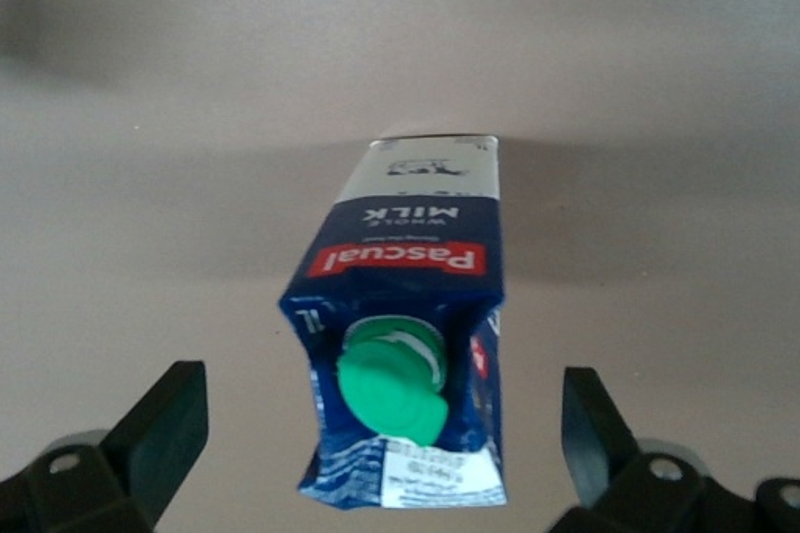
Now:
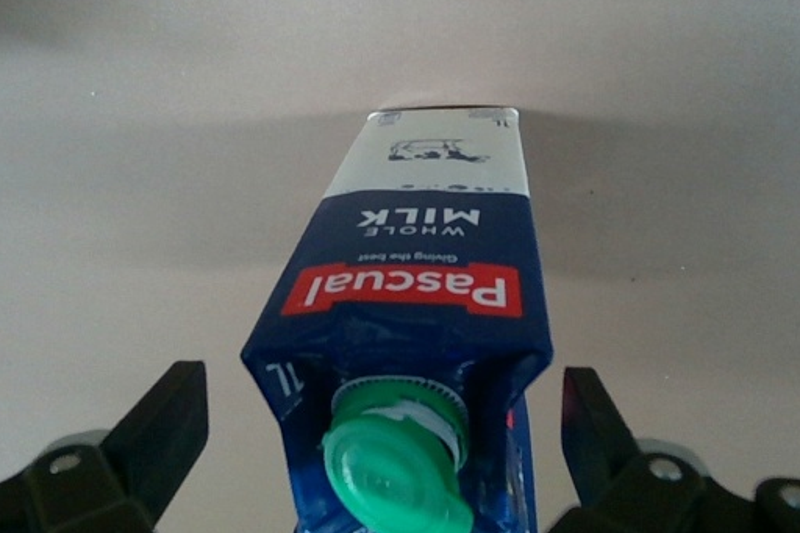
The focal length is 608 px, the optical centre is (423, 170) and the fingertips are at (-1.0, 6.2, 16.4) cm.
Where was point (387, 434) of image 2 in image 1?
[385, 352]
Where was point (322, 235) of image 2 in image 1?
[336, 226]
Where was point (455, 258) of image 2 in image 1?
[437, 239]
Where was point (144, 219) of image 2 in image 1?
[170, 235]
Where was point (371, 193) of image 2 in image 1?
[373, 198]
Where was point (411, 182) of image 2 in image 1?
[405, 189]
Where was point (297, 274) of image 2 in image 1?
[317, 252]
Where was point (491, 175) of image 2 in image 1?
[469, 184]
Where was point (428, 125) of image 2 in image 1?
[421, 149]
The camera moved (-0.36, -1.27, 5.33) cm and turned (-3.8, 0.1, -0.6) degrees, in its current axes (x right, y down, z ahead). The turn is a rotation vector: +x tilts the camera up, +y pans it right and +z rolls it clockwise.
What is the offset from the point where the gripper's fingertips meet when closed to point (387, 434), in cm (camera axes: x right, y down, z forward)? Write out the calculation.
In image 1: (385, 352)
Lens distortion: small
With the camera's turn undone = (385, 352) rotated by (3.8, -0.1, 0.6) degrees = (383, 308)
Disparity in y = 308 - 434 = -126 px
Pixels from centre = 308 - 170 = 138 px
Depth = (focal length * move down - pixels from centre * move ahead) / disparity = (608 * (-1.27) - 138 * 5.33) / (-126) = (-772.16 - 735.54) / (-126) = -1507.7 / (-126) = 12.0 cm
Right of the camera = (x - centre x) * depth / focal length = (387 - 423) * 12.0 / 608 = -0.7 cm
Down from the camera = (y - centre y) * depth / focal length = (434 - 170) * 12.0 / 608 = 5.2 cm
From the fingertips = (right, down, depth) - fingertips = (-0.7, 5.2, 12.0) - (-1.0, 6.2, 16.4) = (0.3, -1.0, -4.4) cm
Is that point where the fingertips would close? maybe
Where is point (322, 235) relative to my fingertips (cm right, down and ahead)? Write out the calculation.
In image 1: (336, 226)
Lens distortion: small
With the camera's turn undone = (336, 226) rotated by (3.8, -0.1, 0.6) degrees = (335, 185)
Disparity in y = 185 - 235 = -50 px
Pixels from centre = 185 - 170 = 15 px
Depth = (focal length * move down - pixels from centre * move ahead) / disparity = (608 * (-1.27) - 15 * 5.33) / (-50) = (-772.16 - 79.95) / (-50) = -852.11 / (-50) = 17.0 cm
Right of the camera = (x - centre x) * depth / focal length = (322 - 423) * 17.0 / 608 = -2.8 cm
Down from the camera = (y - centre y) * depth / focal length = (235 - 170) * 17.0 / 608 = 1.8 cm
From the fingertips = (right, down, depth) - fingertips = (-2.8, 1.8, 17.0) - (-1.0, 6.2, 16.4) = (-1.8, -4.4, 0.6) cm
Is that point where the fingertips would close? no
